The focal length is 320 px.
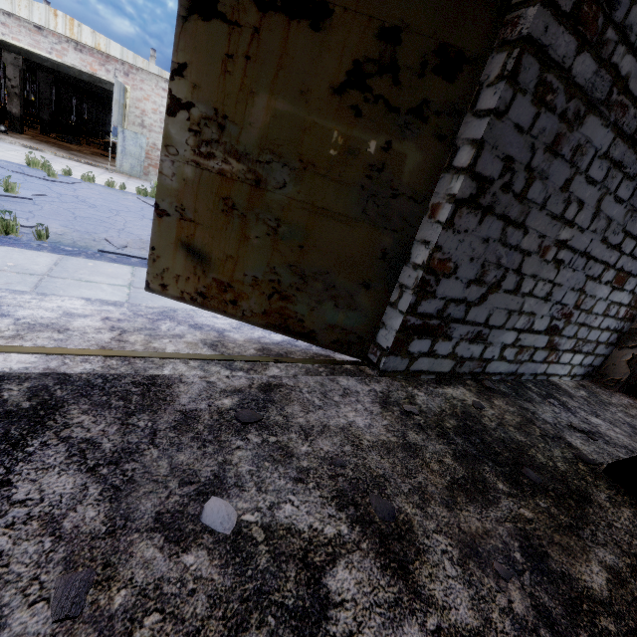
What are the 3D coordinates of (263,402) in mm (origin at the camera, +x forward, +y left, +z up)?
(2611, 453, -690)

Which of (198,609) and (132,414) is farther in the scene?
(132,414)

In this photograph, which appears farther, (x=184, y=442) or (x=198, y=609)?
(x=184, y=442)

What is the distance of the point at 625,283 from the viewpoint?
200 inches

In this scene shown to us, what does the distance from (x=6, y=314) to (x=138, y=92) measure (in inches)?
710

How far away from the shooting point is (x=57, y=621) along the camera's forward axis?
113 cm

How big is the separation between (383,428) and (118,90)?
18437 mm

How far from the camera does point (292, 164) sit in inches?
127

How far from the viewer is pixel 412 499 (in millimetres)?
2150

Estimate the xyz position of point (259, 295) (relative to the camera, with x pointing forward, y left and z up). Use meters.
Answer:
(3.73, 0.69, 0.27)

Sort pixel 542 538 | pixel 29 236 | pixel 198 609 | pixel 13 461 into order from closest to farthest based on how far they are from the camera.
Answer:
pixel 198 609 < pixel 13 461 < pixel 542 538 < pixel 29 236

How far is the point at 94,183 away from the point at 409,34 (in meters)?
13.0

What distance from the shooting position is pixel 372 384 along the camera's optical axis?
11.4 ft

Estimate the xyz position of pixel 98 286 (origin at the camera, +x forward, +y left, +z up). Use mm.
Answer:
(4496, 3112, 457)

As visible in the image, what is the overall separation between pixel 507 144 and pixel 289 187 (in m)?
2.09

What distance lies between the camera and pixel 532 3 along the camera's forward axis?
251 cm

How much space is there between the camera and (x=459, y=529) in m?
2.08

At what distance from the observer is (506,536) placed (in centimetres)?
219

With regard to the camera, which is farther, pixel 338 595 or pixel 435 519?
pixel 435 519

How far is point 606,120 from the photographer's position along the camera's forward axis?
3318mm

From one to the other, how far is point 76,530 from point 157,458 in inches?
18.9

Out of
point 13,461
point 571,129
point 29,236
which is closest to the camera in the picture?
point 13,461

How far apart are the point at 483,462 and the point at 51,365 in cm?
360
